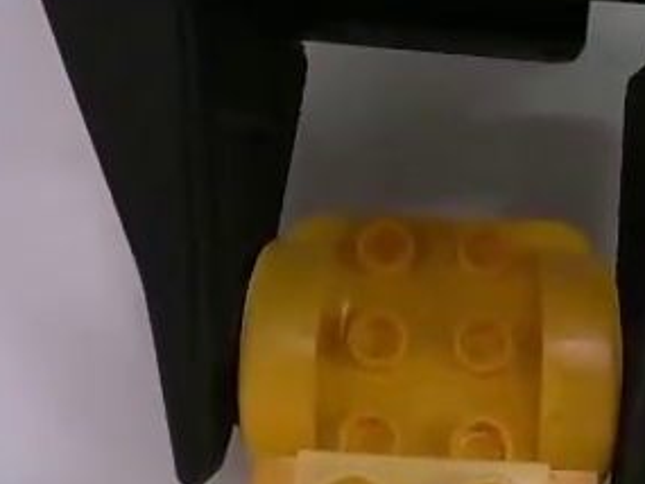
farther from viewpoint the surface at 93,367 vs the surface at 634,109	surface at 93,367
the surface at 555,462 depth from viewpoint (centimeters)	12.1
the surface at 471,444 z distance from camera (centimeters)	12.5
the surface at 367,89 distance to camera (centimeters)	18.4
